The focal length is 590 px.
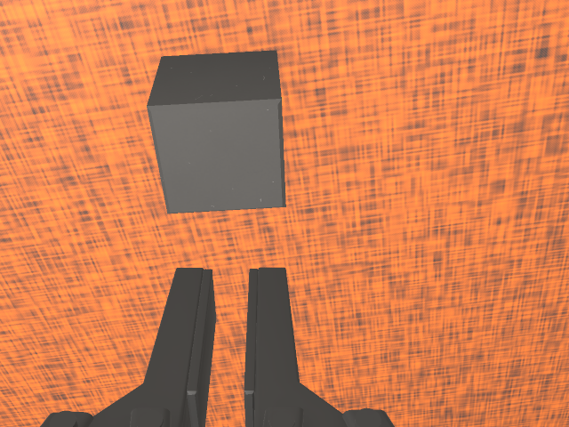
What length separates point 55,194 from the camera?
0.235m

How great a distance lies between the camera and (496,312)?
290mm

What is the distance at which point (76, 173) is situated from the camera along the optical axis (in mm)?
230

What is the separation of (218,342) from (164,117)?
0.150 m

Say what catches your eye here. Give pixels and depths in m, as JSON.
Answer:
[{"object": "cube", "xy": [219, 132], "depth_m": 0.177}]

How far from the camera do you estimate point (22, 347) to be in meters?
0.288

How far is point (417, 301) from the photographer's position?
28.2 cm

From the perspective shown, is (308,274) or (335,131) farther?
(308,274)

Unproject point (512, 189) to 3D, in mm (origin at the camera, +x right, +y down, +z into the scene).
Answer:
(94, -10, 245)

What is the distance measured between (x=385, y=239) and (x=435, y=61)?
8.2 centimetres

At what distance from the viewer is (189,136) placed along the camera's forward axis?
0.583ft

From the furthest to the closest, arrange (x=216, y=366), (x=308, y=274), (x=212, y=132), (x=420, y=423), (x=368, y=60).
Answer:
(x=420, y=423) > (x=216, y=366) > (x=308, y=274) > (x=368, y=60) > (x=212, y=132)

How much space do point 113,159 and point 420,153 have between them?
0.390 feet

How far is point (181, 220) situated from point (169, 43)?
0.249ft

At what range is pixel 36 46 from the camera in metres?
0.199

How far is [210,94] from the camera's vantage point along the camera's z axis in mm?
177

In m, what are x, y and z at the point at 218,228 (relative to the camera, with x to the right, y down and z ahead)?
(-0.028, 0.006, 0.250)
